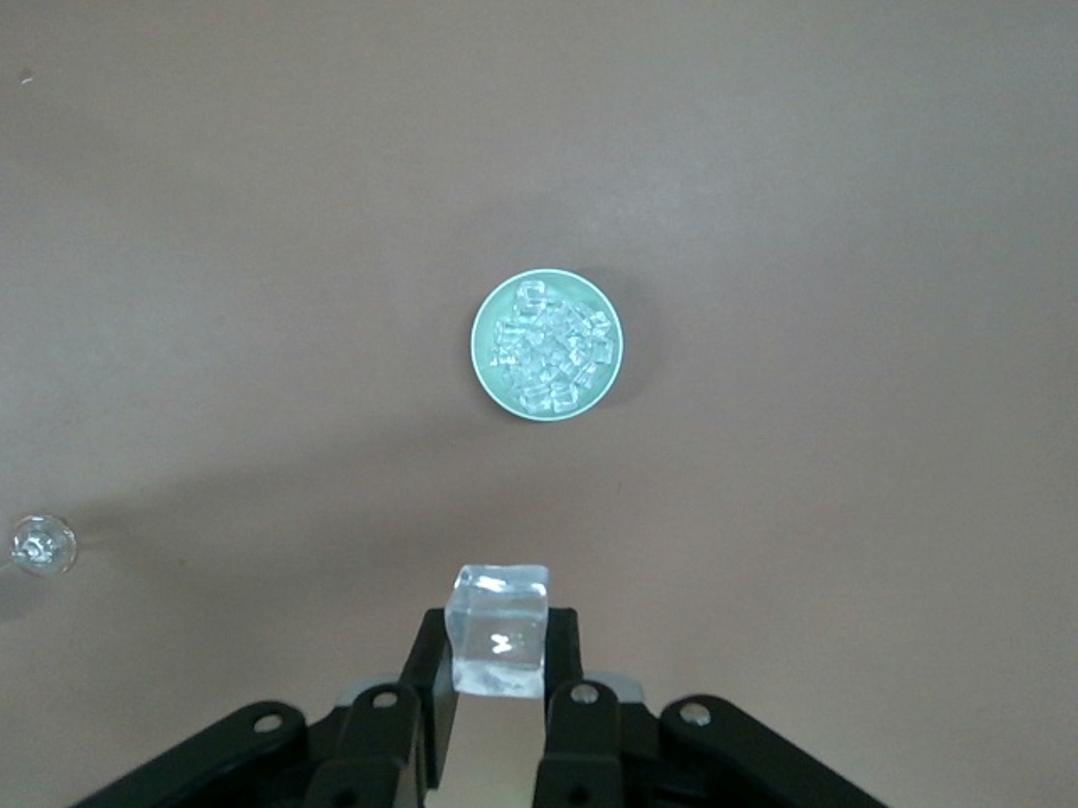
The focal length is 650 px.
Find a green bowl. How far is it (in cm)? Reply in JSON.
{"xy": [578, 290], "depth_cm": 58.0}
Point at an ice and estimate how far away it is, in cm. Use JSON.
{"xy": [496, 610], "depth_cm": 14.9}
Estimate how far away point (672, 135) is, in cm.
59.1
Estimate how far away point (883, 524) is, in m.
0.644
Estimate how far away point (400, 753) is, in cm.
10.0
